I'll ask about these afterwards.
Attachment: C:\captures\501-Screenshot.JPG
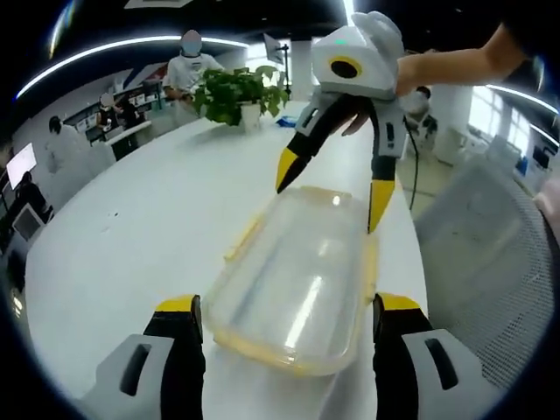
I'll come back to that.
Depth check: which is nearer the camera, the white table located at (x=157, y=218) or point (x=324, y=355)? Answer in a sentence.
Of point (x=324, y=355) and the white table located at (x=157, y=218), the one nearer the lens is point (x=324, y=355).
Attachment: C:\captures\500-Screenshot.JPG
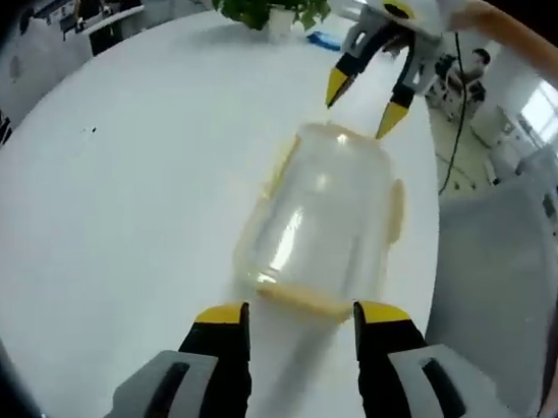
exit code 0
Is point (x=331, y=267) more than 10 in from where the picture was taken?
Nope
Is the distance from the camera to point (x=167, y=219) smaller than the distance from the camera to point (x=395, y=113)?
Nope
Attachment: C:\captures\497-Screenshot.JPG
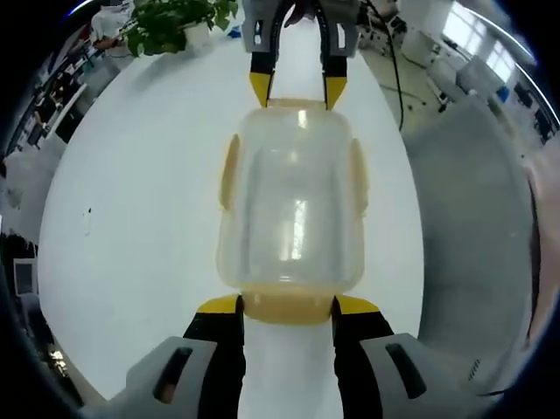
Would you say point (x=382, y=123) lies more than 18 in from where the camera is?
Nope
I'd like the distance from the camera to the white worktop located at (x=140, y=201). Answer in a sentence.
The camera sees the white worktop located at (x=140, y=201) at a depth of 8.7 in.
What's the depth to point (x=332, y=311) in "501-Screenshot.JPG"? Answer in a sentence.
Relative to the camera, point (x=332, y=311) in "501-Screenshot.JPG" sits at a depth of 6.1 in.
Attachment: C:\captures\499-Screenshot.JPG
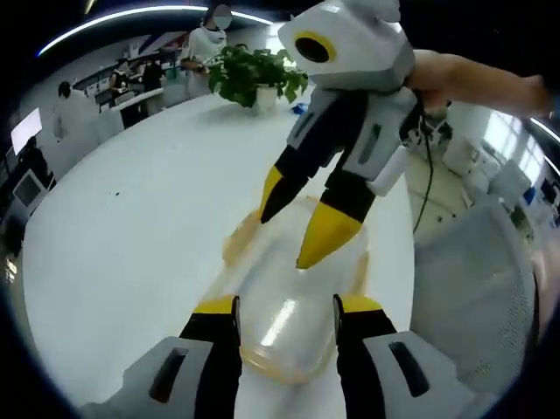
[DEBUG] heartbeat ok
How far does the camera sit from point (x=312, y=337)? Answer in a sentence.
Point (x=312, y=337) is at a depth of 6.5 in.
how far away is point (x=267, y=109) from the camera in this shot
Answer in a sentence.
In camera coordinates, point (x=267, y=109) has a depth of 23.8 in.
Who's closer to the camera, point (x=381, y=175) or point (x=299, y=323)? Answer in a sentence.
Looking at point (x=381, y=175) and point (x=299, y=323), what sits nearer the lens is point (x=381, y=175).
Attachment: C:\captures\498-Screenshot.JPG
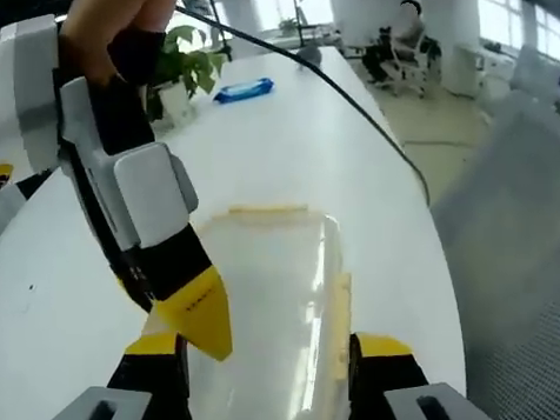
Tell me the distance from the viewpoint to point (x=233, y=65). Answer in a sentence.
Point (x=233, y=65) lies at roughly 54.2 in from the camera.
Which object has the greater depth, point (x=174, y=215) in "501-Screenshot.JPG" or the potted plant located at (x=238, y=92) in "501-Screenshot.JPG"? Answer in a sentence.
Of point (x=174, y=215) in "501-Screenshot.JPG" and the potted plant located at (x=238, y=92) in "501-Screenshot.JPG", the one sitting further away is the potted plant located at (x=238, y=92) in "501-Screenshot.JPG".
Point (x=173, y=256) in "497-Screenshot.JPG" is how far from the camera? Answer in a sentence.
Relative to the camera, point (x=173, y=256) in "497-Screenshot.JPG" sits at a depth of 7.7 in.
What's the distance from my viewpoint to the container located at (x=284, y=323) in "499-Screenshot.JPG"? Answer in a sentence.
The picture puts the container located at (x=284, y=323) in "499-Screenshot.JPG" at a depth of 6.9 in.
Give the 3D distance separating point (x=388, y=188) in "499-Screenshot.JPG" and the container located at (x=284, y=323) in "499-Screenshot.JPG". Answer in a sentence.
As the crow flies, point (x=388, y=188) in "499-Screenshot.JPG" to the container located at (x=284, y=323) in "499-Screenshot.JPG" is 6.7 in.
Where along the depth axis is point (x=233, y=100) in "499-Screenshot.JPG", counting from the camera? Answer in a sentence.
In camera coordinates, point (x=233, y=100) in "499-Screenshot.JPG" has a depth of 23.9 in.
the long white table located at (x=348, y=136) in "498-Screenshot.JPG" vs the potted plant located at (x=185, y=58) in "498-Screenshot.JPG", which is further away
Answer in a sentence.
Between the potted plant located at (x=185, y=58) in "498-Screenshot.JPG" and the long white table located at (x=348, y=136) in "498-Screenshot.JPG", the one that lies farther from the camera is the potted plant.
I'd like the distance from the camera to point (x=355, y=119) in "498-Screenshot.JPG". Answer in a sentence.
Along the camera's viewing axis, point (x=355, y=119) in "498-Screenshot.JPG" is 17.8 in out.
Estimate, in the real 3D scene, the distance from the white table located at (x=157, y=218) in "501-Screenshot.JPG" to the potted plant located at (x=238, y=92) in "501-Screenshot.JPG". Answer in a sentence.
The white table located at (x=157, y=218) in "501-Screenshot.JPG" and the potted plant located at (x=238, y=92) in "501-Screenshot.JPG" sit about 19.7 in from each other.
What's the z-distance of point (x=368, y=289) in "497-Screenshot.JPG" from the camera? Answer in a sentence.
The distance from the camera to point (x=368, y=289) in "497-Screenshot.JPG" is 7.2 in.
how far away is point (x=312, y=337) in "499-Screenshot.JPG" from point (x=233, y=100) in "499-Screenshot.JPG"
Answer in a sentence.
In the real scene, point (x=233, y=100) in "499-Screenshot.JPG" and point (x=312, y=337) in "499-Screenshot.JPG" are separated by 29.7 in, point to point.
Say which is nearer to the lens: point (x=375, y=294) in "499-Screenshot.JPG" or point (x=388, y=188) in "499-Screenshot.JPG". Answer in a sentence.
Of point (x=375, y=294) in "499-Screenshot.JPG" and point (x=388, y=188) in "499-Screenshot.JPG", nearest the camera position is point (x=388, y=188) in "499-Screenshot.JPG".
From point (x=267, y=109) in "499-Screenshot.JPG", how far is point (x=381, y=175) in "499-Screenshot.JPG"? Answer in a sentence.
The real-world distance between point (x=267, y=109) in "499-Screenshot.JPG" and point (x=381, y=175) in "499-Screenshot.JPG" is approximately 25.0 in.
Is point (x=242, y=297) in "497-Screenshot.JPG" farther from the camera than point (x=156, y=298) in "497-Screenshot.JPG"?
Nope
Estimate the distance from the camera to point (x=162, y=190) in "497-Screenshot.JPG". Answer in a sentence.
The camera's distance to point (x=162, y=190) in "497-Screenshot.JPG" comes out to 8.8 in.
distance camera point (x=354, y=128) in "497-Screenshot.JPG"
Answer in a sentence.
Seen from the camera, point (x=354, y=128) in "497-Screenshot.JPG" lies at a depth of 10.2 in.
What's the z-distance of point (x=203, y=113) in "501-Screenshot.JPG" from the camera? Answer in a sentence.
The camera sees point (x=203, y=113) in "501-Screenshot.JPG" at a depth of 24.5 in.
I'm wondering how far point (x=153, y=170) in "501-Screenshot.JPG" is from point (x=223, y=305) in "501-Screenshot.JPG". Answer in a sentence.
In the real scene, point (x=223, y=305) in "501-Screenshot.JPG" and point (x=153, y=170) in "501-Screenshot.JPG" are separated by 20.2 in, point to point.
